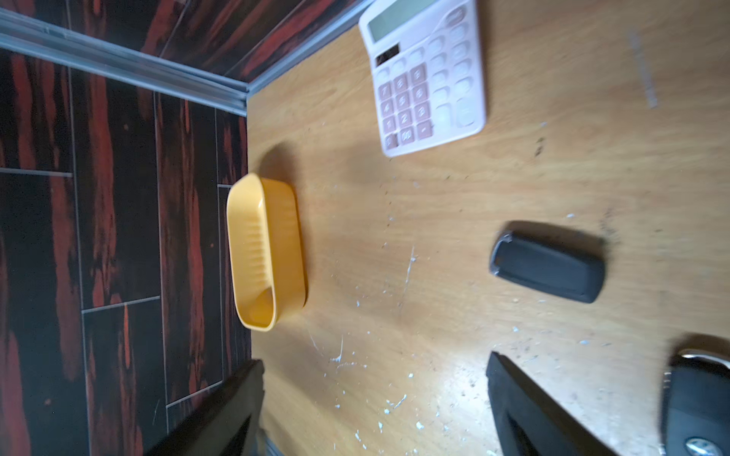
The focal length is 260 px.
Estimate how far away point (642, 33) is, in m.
0.17
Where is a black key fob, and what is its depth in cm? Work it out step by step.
Position in the image: (541, 266)
Opposite edges: (540, 290), (554, 245)
Size in the image = sqrt((554 - 540)^2 + (290 - 245)^2) = 47 px
True size ≈ 3.4 cm
Distance = focal length * true size / size in the image = 260 * 3.4 / 47 = 18.8 cm
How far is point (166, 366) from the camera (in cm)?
55.2
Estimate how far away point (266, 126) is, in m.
0.52
